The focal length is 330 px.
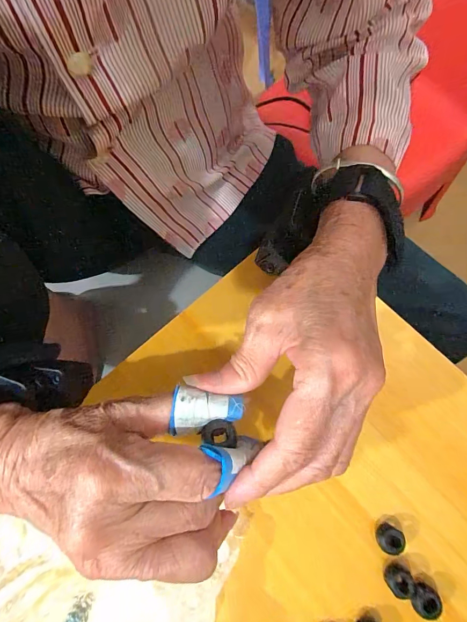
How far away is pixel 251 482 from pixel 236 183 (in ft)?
0.94

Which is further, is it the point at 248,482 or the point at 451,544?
the point at 451,544

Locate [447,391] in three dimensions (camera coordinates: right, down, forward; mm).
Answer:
(167, 63, 257)

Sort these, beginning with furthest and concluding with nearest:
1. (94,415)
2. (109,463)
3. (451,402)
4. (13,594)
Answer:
1. (451,402)
2. (13,594)
3. (94,415)
4. (109,463)

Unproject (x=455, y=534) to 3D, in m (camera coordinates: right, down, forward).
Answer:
(0.153, 0.153, 0.228)

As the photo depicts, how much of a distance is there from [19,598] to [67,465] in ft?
0.52

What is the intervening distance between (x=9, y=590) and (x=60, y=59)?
0.32 meters

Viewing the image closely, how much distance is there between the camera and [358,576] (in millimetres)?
221

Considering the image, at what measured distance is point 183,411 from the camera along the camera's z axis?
162 mm

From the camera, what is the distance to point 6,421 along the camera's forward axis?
168mm

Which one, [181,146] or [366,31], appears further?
[181,146]

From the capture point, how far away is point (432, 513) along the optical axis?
0.23 meters

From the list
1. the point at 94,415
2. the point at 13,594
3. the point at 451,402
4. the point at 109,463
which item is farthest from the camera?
the point at 451,402

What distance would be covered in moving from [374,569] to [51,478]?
0.21 m

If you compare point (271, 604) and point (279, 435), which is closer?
point (279, 435)

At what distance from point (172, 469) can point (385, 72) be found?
0.846 feet

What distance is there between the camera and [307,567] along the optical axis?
0.22 meters

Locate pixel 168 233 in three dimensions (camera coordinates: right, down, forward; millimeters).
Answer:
(-63, -76, 323)

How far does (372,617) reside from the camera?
211mm

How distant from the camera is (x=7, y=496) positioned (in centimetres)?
15.8

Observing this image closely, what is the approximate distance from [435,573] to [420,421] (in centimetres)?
9.7

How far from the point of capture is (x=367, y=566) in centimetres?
22.2

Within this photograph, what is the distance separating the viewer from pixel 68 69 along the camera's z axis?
0.562 ft
